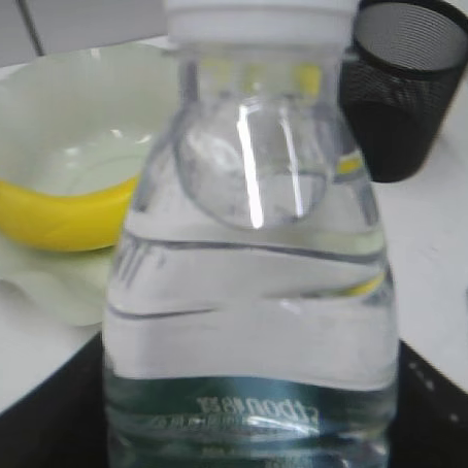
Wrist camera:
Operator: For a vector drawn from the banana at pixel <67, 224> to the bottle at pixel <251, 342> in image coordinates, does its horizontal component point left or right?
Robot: Right
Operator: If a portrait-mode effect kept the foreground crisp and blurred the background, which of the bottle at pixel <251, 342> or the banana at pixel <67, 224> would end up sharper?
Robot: The bottle
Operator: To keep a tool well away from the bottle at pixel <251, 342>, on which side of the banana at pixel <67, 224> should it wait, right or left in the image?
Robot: Left
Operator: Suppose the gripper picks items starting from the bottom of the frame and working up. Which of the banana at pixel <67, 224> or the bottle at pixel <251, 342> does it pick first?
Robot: The bottle
